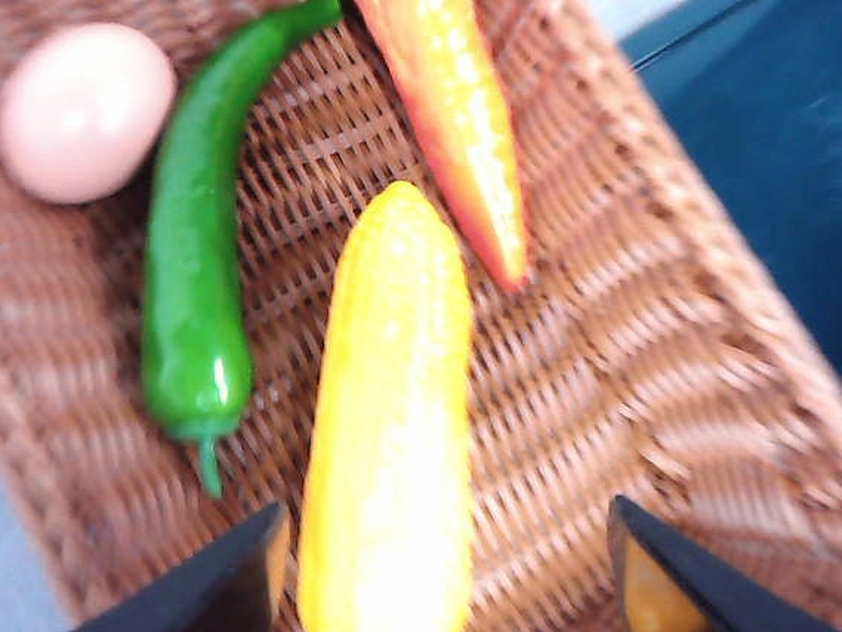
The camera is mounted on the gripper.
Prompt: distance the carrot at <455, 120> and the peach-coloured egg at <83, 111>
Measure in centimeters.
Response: About 11.2cm

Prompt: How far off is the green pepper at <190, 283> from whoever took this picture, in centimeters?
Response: About 20.2cm

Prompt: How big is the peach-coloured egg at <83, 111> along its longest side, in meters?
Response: About 0.061m

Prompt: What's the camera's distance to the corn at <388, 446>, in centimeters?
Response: About 17.9cm

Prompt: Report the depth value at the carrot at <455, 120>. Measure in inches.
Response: About 8.3in

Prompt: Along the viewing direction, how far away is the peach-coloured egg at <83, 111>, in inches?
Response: About 8.0in

